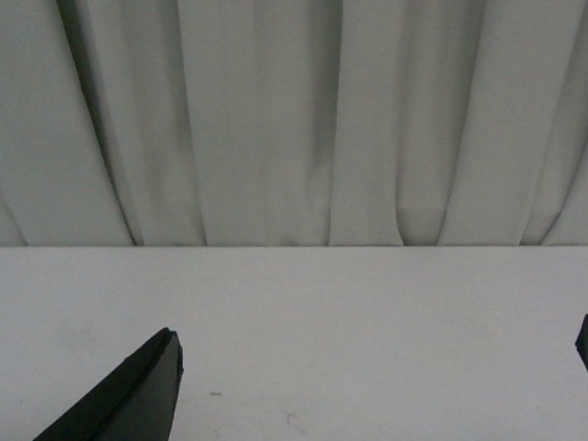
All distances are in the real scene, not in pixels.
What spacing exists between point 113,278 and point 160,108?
0.200m

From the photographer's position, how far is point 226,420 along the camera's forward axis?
0.396 meters

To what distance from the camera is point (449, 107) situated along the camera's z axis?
491mm

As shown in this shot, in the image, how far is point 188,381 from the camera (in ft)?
1.422

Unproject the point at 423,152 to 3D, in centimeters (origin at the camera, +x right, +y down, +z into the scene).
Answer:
(13.8, -7.3, 52.1)

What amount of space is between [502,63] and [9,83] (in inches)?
18.35

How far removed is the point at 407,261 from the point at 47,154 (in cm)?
41.5

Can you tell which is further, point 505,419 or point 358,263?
point 358,263

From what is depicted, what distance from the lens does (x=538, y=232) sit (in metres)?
0.583

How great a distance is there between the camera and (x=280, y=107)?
48.9cm

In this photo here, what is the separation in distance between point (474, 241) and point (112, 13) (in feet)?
1.496

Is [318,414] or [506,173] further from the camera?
[506,173]

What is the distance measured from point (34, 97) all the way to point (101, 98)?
6.1cm

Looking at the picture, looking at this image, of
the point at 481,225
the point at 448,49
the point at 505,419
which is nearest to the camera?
the point at 505,419

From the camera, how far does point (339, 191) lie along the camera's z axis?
0.541 meters

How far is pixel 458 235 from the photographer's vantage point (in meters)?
0.583

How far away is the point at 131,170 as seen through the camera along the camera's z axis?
0.549 metres

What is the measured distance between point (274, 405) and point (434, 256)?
0.279 metres

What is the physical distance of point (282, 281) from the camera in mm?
551

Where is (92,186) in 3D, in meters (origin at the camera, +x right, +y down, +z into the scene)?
(-0.227, -0.038, 0.569)

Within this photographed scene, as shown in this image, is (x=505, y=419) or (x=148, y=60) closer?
(x=505, y=419)

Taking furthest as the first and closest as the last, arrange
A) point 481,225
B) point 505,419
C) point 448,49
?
point 481,225 → point 448,49 → point 505,419

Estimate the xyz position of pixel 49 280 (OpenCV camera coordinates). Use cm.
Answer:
(-27.6, 6.7, 56.9)
